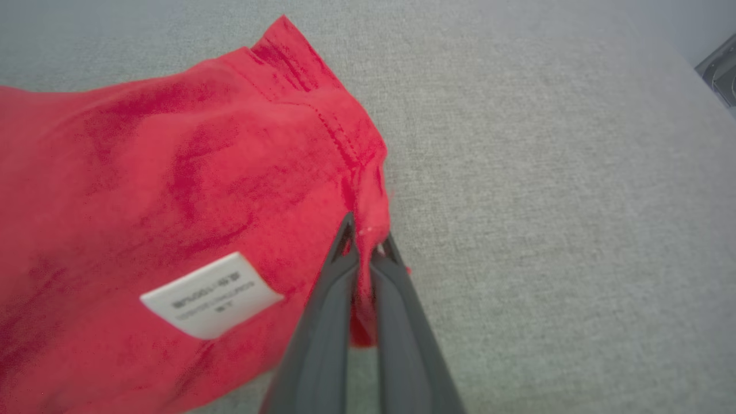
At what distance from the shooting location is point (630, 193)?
0.14 m

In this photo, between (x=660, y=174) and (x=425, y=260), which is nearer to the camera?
(x=425, y=260)

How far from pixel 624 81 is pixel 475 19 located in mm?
105

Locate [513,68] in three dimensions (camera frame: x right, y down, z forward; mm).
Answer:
(91, -84, 172)

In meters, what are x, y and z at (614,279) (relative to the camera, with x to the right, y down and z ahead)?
(0.107, 0.033, 0.118)

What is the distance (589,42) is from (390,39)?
0.462 feet

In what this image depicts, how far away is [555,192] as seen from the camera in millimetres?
134

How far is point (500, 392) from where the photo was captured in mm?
99

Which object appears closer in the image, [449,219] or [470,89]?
[449,219]

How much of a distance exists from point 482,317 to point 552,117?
0.12 metres

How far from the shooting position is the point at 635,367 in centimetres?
10.4

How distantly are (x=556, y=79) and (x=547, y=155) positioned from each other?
0.06 m

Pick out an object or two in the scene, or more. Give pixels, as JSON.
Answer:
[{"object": "red hem", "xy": [368, 229]}, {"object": "small white care label", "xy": [212, 295]}]

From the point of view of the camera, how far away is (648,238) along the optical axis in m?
0.13

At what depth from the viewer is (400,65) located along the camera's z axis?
6.62 inches

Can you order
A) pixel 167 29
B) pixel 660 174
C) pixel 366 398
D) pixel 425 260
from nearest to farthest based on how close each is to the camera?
1. pixel 366 398
2. pixel 425 260
3. pixel 660 174
4. pixel 167 29

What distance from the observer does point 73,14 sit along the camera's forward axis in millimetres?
202

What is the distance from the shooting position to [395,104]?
15.3cm
